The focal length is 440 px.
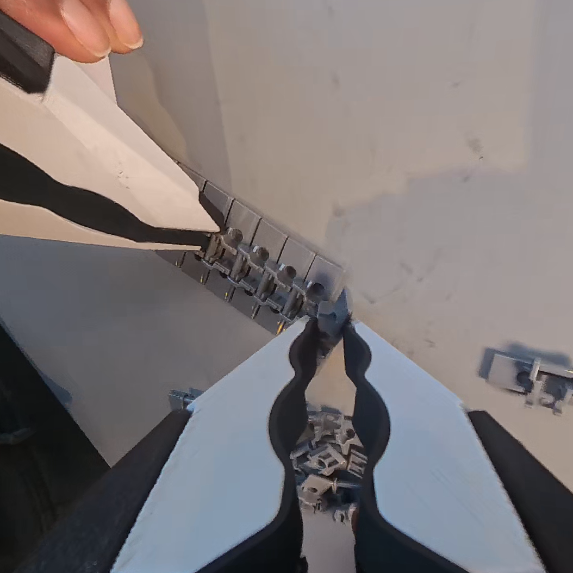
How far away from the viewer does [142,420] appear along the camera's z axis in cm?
23.3

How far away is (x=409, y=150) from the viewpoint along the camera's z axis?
13.4 cm

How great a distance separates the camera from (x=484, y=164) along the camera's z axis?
12.5cm

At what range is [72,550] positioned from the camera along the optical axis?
64 mm

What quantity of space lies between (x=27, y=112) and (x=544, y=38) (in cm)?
12.3

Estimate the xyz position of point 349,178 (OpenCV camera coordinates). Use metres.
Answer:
(0.021, -0.032, 0.145)

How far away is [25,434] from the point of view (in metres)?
0.24

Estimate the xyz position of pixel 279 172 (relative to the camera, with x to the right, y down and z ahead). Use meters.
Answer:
(-0.001, -0.036, 0.156)

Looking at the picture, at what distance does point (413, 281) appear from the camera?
144 mm

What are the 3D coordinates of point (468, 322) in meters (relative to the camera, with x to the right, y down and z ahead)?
(0.061, 0.013, 0.138)

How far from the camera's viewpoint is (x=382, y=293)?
150 millimetres

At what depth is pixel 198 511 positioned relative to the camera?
0.225 feet

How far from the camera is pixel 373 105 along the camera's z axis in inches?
5.36
